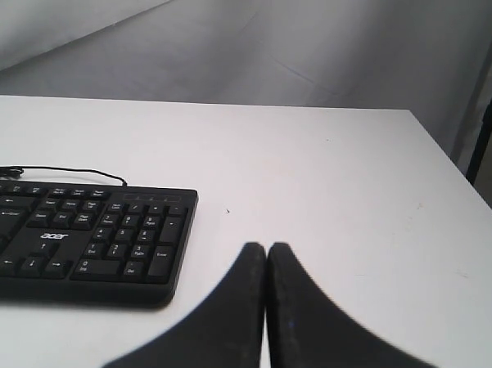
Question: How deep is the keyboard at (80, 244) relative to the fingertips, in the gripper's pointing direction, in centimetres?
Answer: I'd say 20.9 cm.

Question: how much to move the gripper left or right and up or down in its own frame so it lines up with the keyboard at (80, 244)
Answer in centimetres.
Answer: Go 15.5 cm left and 10.2 cm down.

